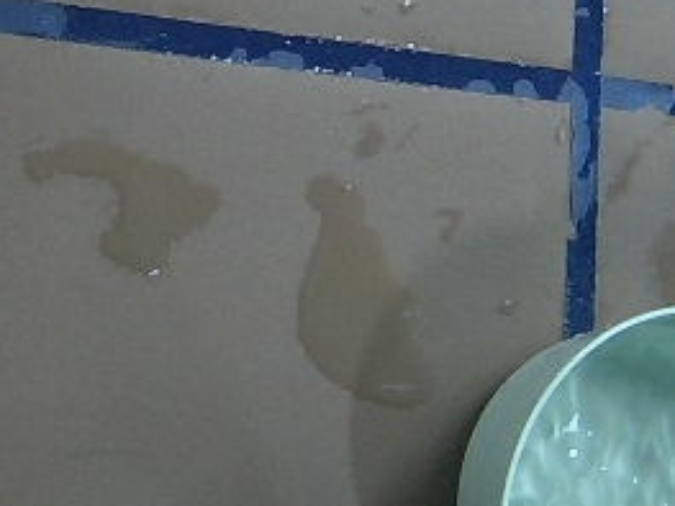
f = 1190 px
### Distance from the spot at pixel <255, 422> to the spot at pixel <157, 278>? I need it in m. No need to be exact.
0.05 m.

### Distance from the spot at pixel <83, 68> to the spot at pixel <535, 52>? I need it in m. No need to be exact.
0.14 m.

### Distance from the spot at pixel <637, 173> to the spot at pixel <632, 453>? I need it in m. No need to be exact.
0.08 m.

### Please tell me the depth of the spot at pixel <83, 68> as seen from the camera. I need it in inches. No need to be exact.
12 in.

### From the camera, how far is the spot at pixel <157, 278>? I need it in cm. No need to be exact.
32 cm.

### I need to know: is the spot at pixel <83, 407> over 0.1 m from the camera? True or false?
True.

